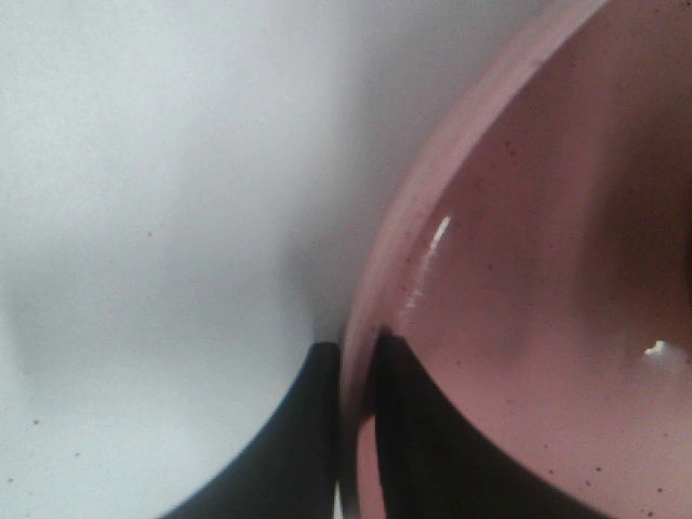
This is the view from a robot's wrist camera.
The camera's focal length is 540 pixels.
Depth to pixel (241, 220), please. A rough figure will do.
111 mm.
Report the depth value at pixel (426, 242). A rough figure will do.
116 mm.
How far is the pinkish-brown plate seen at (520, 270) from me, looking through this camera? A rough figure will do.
123 mm.
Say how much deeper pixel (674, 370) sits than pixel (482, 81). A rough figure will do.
26 mm.
